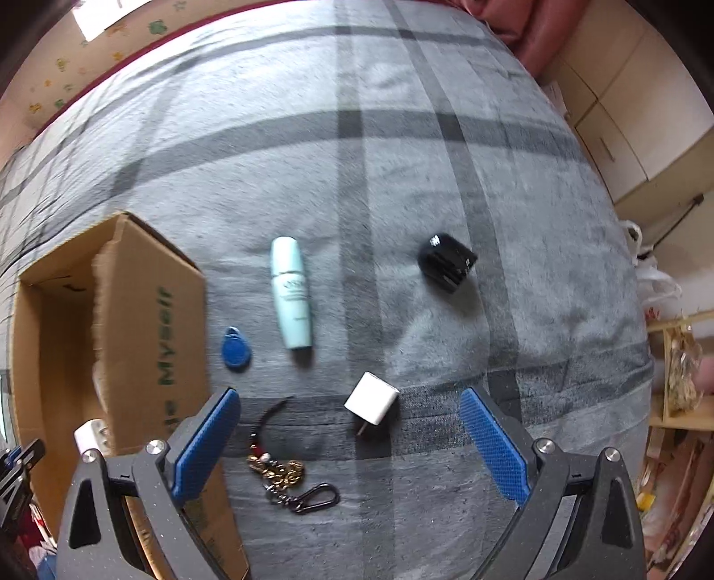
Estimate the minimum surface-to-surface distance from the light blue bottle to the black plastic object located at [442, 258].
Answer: 8.6 cm
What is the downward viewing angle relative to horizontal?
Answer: 75°
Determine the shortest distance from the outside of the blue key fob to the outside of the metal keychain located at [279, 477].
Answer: 3.9 cm
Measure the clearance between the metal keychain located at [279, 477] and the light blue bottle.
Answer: 3.7 cm
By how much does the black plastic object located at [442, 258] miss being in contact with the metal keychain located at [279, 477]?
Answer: 13.8 cm
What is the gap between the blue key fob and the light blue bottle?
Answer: 3.2 cm
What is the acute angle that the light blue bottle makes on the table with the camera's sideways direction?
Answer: 80°
